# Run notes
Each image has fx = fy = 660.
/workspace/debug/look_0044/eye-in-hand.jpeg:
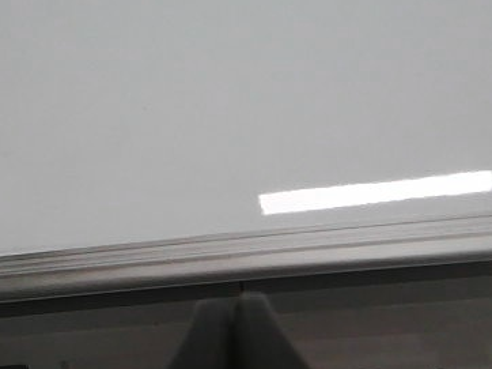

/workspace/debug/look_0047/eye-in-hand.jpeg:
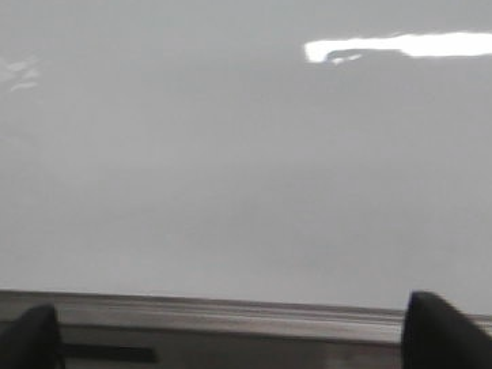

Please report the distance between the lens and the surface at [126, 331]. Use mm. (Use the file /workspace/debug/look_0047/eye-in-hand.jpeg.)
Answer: approximately 370 mm
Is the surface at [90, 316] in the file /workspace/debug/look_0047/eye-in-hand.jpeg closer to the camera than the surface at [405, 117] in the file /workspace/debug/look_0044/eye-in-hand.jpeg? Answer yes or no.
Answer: no
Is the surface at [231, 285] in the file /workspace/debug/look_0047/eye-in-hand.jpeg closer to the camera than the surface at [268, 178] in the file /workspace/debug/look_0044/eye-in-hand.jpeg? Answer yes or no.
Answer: no
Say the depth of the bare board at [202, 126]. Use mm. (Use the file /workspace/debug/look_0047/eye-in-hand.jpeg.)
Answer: approximately 341 mm
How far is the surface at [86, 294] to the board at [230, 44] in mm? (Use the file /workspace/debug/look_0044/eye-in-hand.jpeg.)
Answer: approximately 133 mm
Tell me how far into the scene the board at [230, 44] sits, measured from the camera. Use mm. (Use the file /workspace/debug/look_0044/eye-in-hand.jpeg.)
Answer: approximately 307 mm
